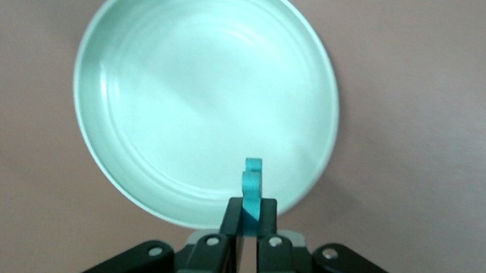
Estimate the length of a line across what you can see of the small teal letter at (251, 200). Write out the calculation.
Real size ≈ 3.5 cm
Edge pixels: (251, 157), (251, 236)
Apparent size = 236 − 157 = 79 px
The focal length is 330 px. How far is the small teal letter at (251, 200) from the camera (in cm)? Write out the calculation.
Distance = focal length × real size / apparent size = 330 × 3.5 / 79 = 14.6 cm
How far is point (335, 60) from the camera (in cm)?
25.1
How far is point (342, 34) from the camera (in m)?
0.246
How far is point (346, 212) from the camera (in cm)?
27.8
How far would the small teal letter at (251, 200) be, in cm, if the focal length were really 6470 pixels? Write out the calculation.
Distance = focal length × real size / apparent size = 6470 × 3.5 / 79 = 286.6 cm
